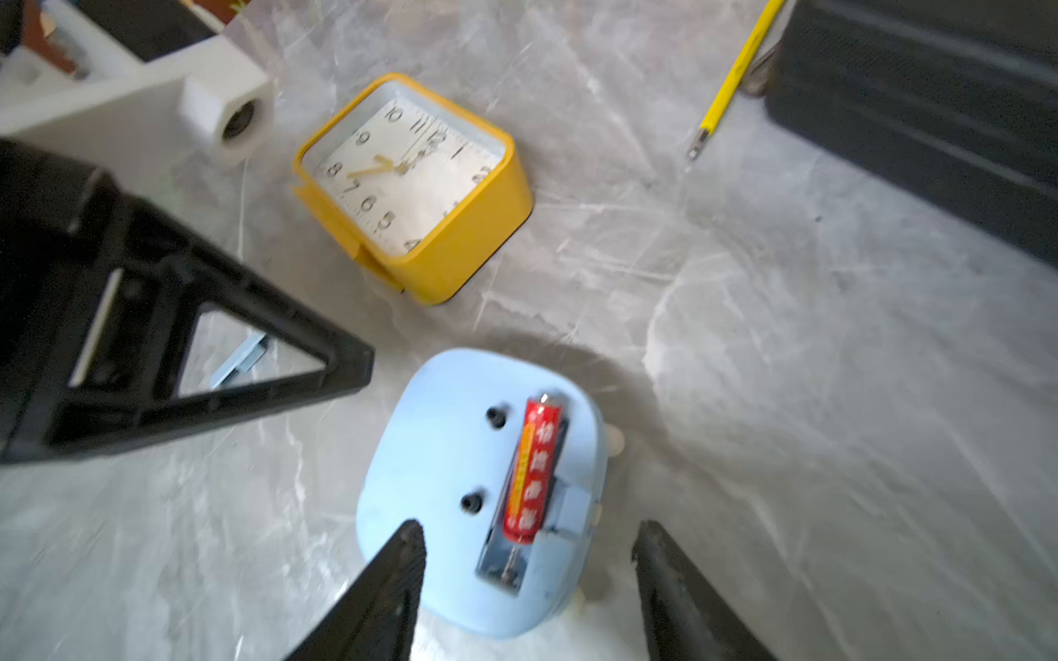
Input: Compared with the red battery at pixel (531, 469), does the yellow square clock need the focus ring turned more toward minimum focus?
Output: no
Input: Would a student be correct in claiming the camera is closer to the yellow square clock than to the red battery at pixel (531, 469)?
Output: no
